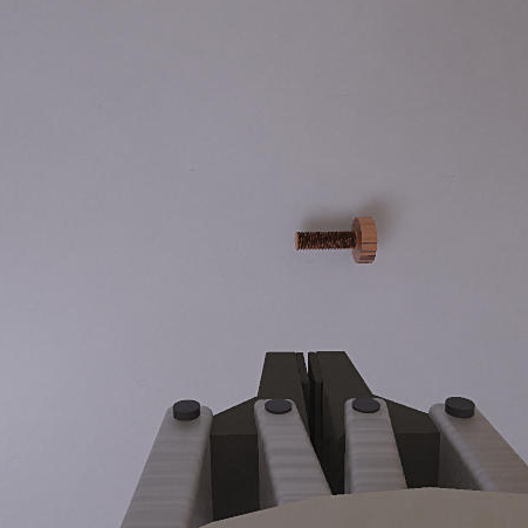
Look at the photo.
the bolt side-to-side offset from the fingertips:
28 mm to the right.
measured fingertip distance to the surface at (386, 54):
162 mm.
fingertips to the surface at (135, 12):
59 mm to the left; 104 mm up; 123 mm forward.
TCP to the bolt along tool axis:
114 mm.
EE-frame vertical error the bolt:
15 mm up.
